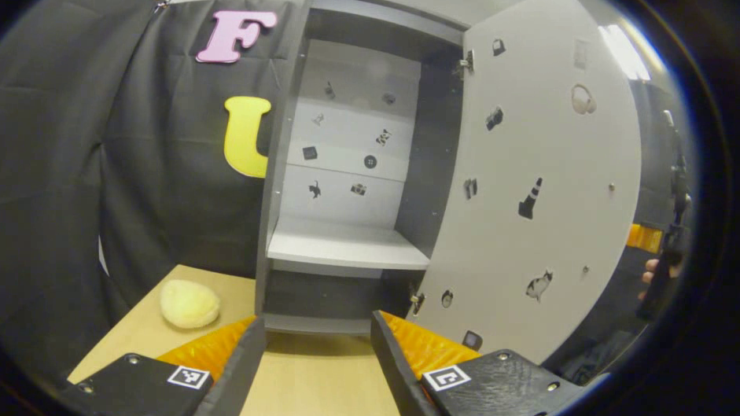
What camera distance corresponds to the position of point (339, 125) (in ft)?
2.324

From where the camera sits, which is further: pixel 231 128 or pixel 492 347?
pixel 231 128

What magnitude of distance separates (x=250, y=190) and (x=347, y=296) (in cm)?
52.3

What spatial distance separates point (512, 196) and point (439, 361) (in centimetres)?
32.9

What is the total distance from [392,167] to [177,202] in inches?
31.09

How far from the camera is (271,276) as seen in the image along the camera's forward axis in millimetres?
704

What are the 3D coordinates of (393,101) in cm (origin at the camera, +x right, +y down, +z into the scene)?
(8.8, -37.6, 73.2)

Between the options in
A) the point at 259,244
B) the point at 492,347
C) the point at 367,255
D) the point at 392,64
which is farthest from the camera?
the point at 392,64

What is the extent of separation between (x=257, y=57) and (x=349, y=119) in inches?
19.25

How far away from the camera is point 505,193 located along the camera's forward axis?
1.193 feet

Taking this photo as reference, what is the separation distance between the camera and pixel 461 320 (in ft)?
1.303

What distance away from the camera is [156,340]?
403 millimetres

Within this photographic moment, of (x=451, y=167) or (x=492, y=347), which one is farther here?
(x=451, y=167)

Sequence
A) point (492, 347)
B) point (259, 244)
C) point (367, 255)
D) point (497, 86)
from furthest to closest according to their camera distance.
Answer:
point (367, 255)
point (259, 244)
point (497, 86)
point (492, 347)

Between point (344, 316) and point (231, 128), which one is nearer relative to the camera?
point (344, 316)

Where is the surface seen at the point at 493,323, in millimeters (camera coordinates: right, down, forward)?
(203, 202, 322)

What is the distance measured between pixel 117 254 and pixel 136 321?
1.630ft

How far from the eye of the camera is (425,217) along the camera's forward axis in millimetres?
638

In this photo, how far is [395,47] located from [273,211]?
630 millimetres

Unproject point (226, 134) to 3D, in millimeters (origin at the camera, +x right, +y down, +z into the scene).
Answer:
(-493, -295, 737)

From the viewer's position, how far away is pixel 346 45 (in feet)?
2.114

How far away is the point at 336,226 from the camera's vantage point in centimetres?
72.5

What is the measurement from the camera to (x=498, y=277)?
1.131 feet
